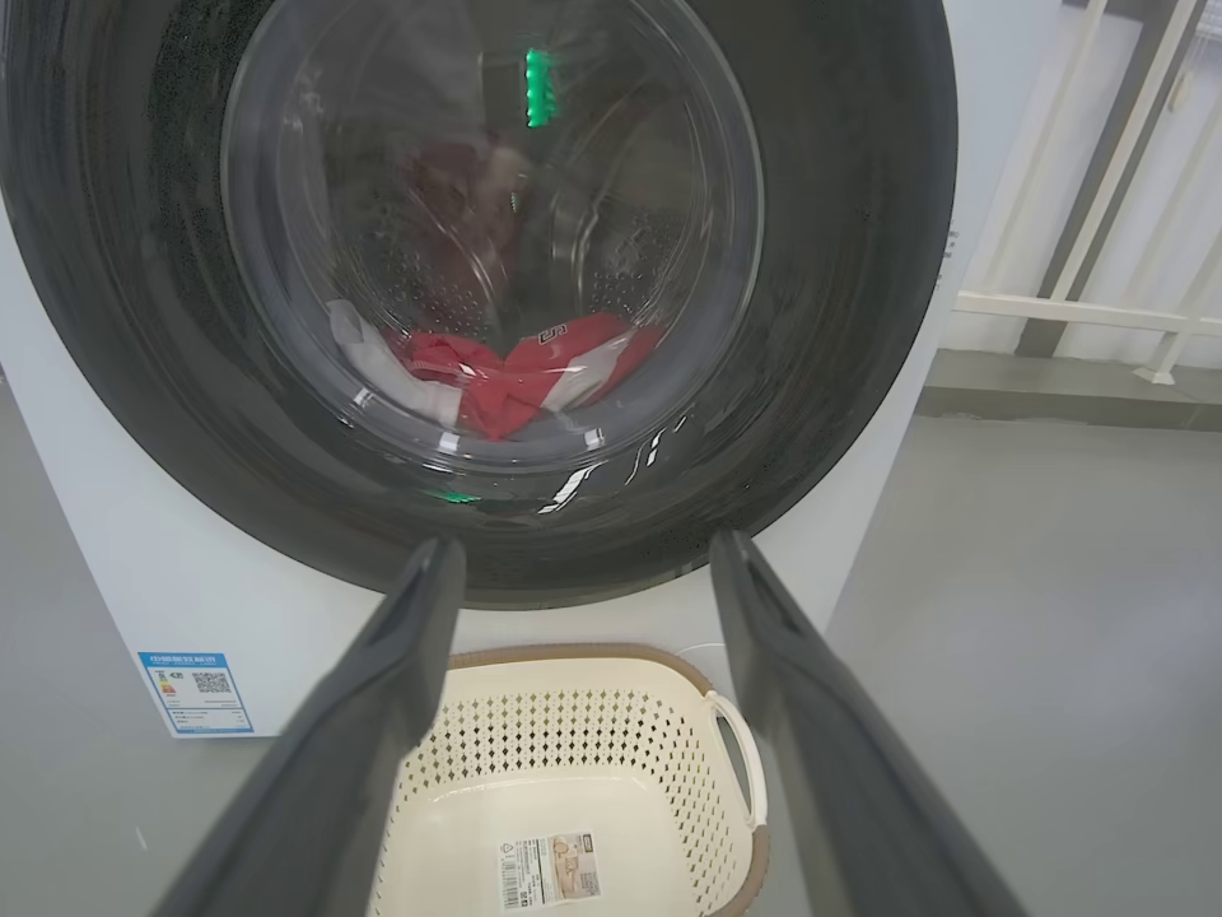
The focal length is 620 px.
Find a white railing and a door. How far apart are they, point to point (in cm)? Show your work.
White railing: pixel (1130, 313), depth ≈ 130.4 cm
Door: pixel (852, 255), depth ≈ 34.2 cm
Gap across the image ≈ 102.6 cm
Depth gap = 130.4 - 34.2 = 96.2 cm
Total distance = sqrt(gap across the image^2 + depth gap^2) = sqrt(102.6^2 + 96.2^2) = 140.6 cm
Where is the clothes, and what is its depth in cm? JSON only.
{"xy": [521, 375], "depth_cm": 45.1}
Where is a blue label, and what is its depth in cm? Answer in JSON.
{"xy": [196, 693], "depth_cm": 50.5}
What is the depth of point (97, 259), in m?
0.296
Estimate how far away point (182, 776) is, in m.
0.499
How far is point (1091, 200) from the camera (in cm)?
121.5
